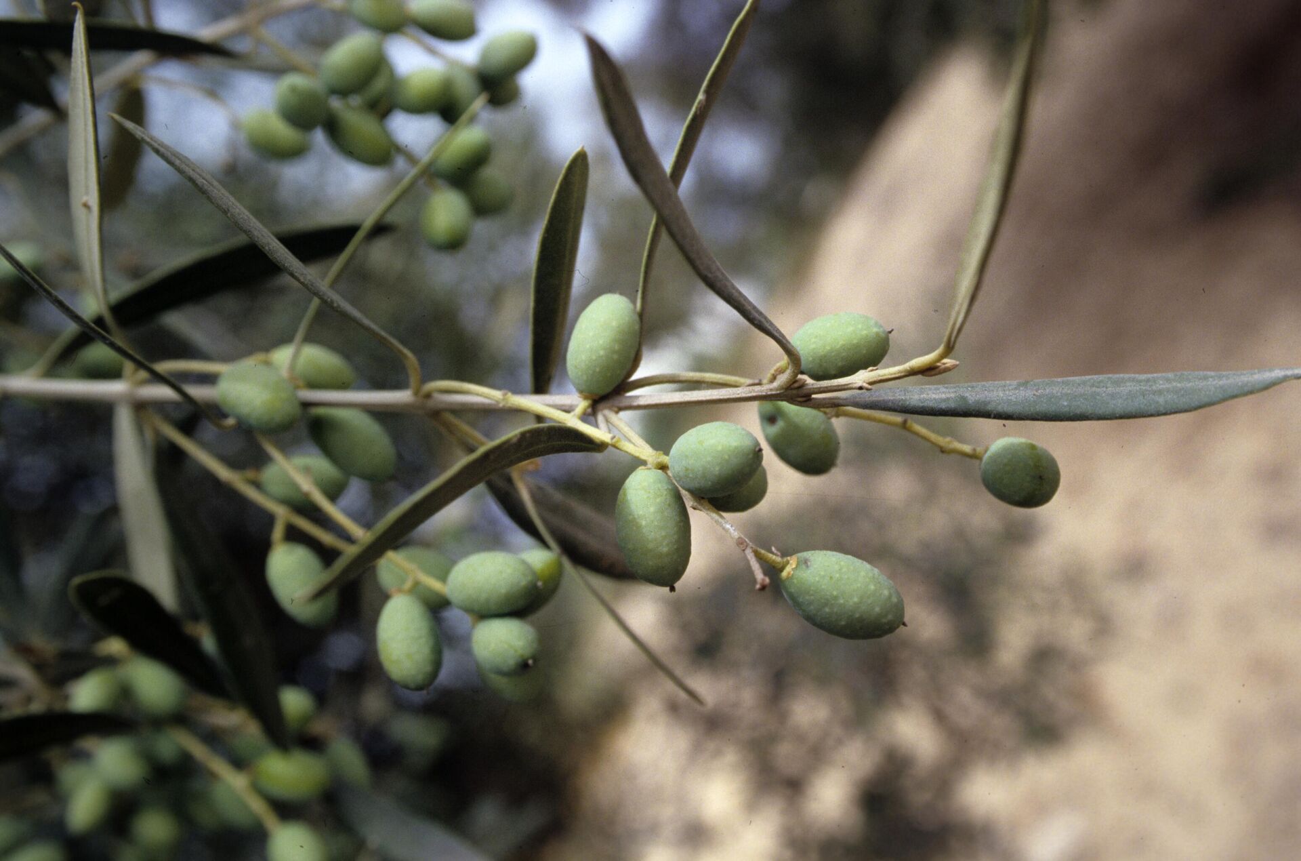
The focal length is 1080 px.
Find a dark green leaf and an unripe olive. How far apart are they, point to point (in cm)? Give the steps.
Dark green leaf: pixel (667, 194), depth ≈ 14.6 cm
Unripe olive: pixel (843, 596), depth ≈ 16.0 cm
Offset across the image ≈ 6.2 cm
Depth offset = 16.0 − 14.6 = 1.4 cm
Distance = √(offset across the image² + depth offset²) = √(6.2² + 1.4²) = 6.4 cm
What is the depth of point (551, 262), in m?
0.210
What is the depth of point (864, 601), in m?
0.161
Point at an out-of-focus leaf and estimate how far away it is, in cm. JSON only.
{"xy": [452, 493], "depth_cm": 16.1}
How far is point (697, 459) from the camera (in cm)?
15.8
